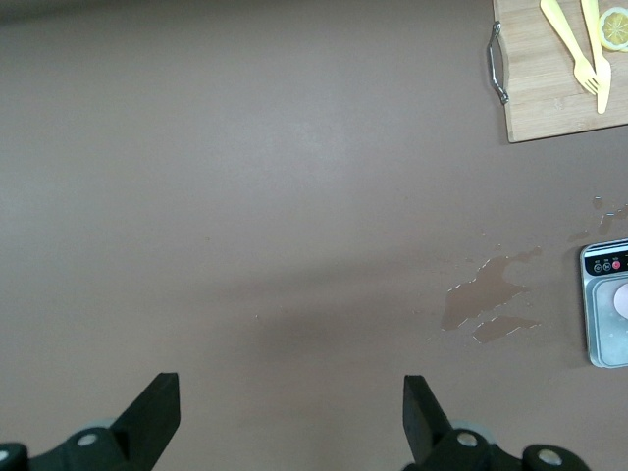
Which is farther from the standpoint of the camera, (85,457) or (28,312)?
(28,312)

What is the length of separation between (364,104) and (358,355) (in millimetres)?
397

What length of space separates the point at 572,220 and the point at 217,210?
561 millimetres

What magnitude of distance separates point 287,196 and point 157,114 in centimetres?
23.2

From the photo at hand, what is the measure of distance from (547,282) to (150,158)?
25.84 inches

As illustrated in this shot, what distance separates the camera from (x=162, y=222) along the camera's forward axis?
590 millimetres

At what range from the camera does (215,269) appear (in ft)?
1.969

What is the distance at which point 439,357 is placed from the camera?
62.4cm

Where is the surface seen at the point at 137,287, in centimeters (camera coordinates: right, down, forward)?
(-28.5, 7.6, 60.2)

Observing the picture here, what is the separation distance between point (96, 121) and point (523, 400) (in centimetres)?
81.9

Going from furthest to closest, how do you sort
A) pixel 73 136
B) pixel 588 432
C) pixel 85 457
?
pixel 588 432 > pixel 73 136 > pixel 85 457

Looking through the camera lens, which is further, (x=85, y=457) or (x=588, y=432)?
(x=588, y=432)

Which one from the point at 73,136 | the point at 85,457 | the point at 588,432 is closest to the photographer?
the point at 85,457

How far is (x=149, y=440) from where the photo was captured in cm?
12.4

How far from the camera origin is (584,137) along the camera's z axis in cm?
58.4

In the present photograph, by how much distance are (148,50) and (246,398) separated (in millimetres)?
564

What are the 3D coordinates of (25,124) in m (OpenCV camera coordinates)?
(-0.441, -0.175, 0.569)

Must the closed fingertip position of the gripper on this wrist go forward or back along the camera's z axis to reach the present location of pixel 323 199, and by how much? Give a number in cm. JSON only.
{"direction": "forward", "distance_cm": 42.5}

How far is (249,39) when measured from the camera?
559 mm

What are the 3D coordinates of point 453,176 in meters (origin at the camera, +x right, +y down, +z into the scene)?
(0.212, -0.099, 0.588)

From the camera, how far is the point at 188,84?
0.566m

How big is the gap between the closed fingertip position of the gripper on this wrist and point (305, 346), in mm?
467

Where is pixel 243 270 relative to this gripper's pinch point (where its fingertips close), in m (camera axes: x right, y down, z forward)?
(-0.105, -0.014, 0.437)

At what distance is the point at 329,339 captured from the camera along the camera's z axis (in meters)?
0.617

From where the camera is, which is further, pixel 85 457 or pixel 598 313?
pixel 598 313

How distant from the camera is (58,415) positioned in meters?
0.625

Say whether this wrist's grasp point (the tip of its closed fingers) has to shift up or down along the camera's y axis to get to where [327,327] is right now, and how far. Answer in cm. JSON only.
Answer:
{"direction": "down", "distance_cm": 7.9}
